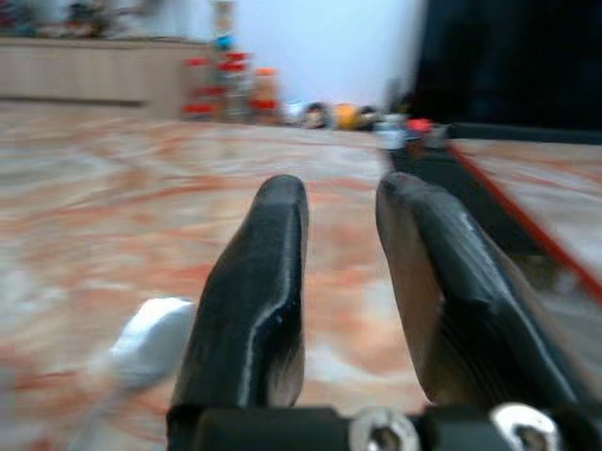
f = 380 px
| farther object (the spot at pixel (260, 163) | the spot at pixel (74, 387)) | spot at pixel (260, 163) |
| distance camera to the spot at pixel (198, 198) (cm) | 45 |
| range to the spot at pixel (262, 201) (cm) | 8 |
